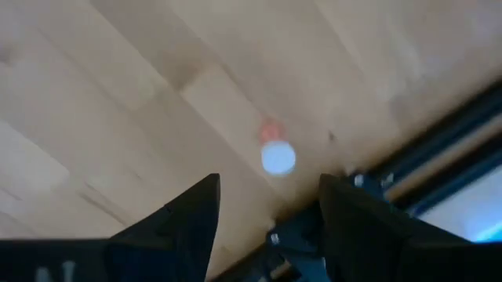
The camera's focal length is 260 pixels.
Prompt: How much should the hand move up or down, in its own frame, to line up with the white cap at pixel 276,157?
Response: down 2.5 centimetres

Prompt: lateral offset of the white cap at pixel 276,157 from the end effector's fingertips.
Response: right 1.0 centimetres

